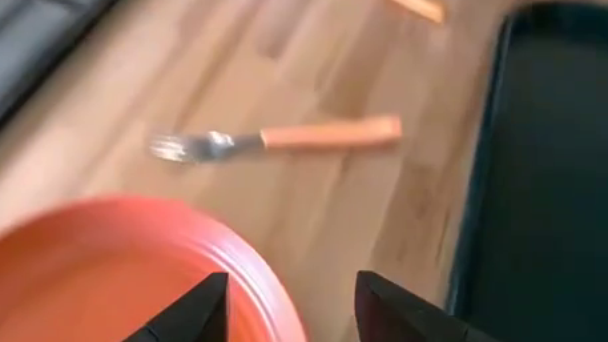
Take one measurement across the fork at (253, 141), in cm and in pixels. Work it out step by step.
Actual size ≈ 20.4 cm
Edges: (151, 151), (401, 128)
Size in the image = √((401 − 151)² + (151 − 128)²) = 251 px
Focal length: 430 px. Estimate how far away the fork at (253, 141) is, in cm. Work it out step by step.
Distance = focal length × actual size ÷ size in the image = 430 × 20.4 ÷ 251 = 34.9 cm
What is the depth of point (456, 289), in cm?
27.7
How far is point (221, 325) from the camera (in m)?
0.091
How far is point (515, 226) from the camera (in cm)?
30.9
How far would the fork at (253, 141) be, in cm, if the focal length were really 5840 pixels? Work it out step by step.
Distance = focal length × actual size ÷ size in the image = 5840 × 20.4 ÷ 251 = 474.6 cm
